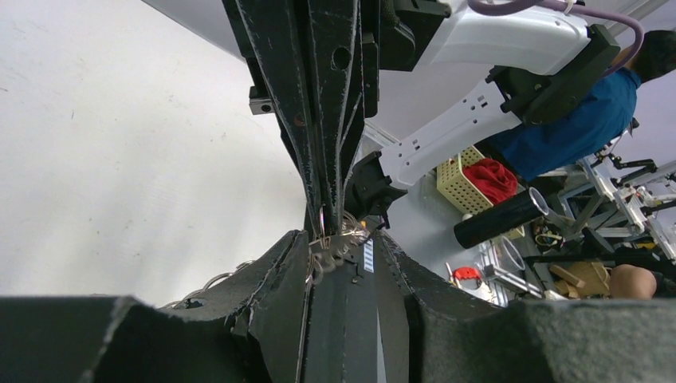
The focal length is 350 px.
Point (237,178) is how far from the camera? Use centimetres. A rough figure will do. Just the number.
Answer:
54
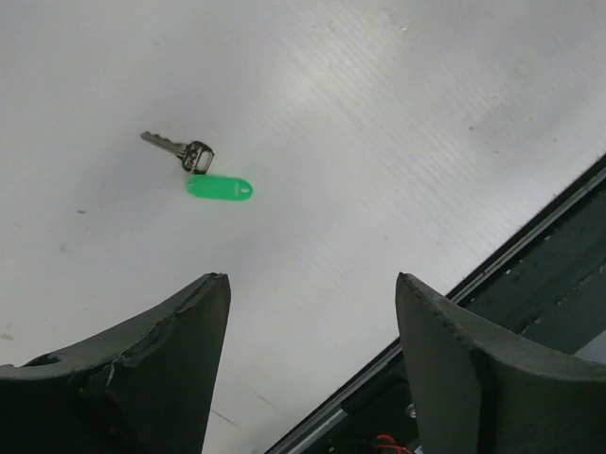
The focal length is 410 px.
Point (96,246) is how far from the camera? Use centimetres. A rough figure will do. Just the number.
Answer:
33
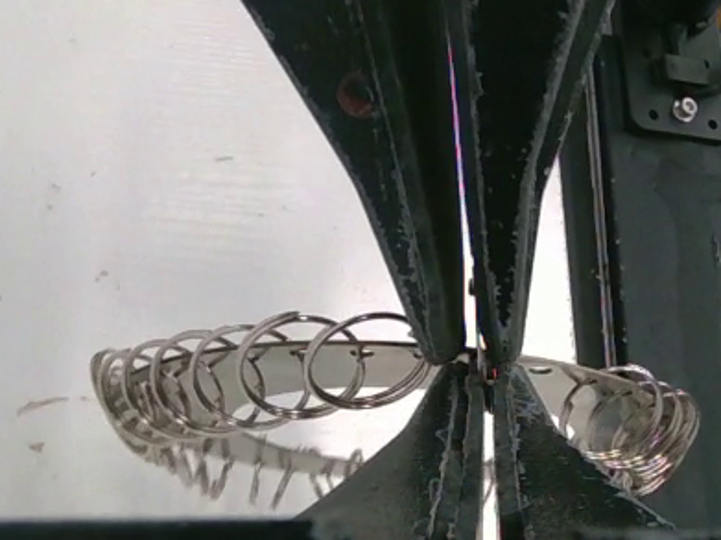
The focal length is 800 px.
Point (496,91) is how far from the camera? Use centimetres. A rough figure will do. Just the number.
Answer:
10
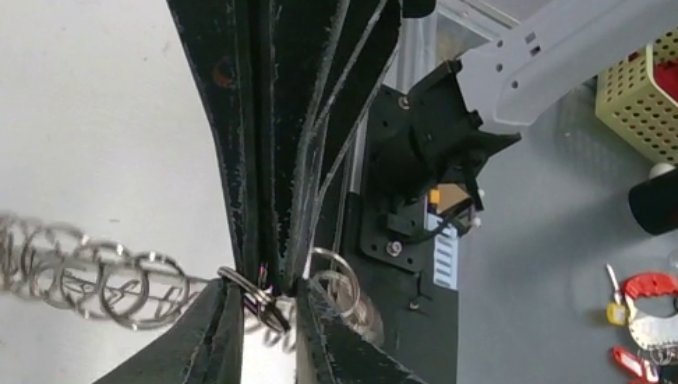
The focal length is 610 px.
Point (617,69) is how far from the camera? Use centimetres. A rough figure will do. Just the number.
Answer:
84
